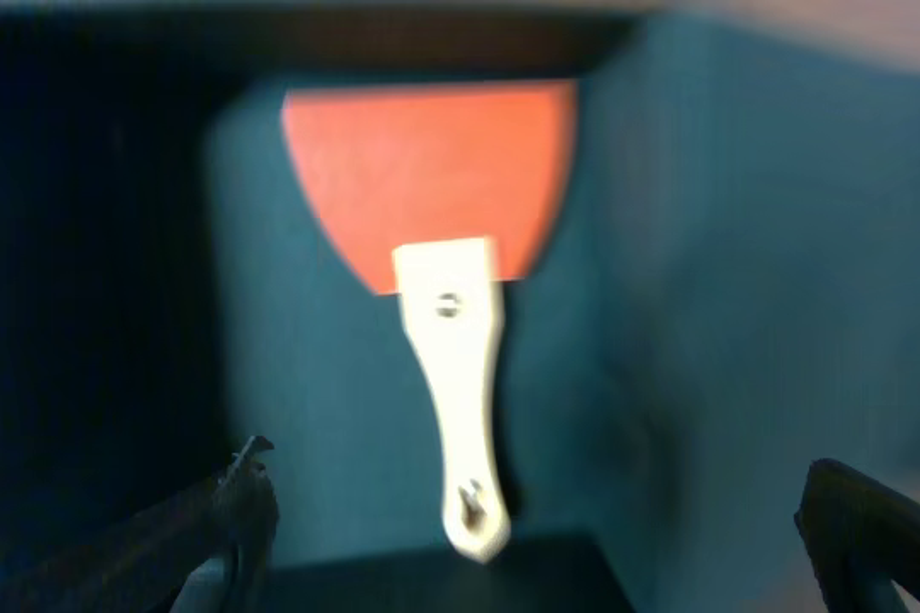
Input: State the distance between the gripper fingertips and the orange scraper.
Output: 13.5 centimeters
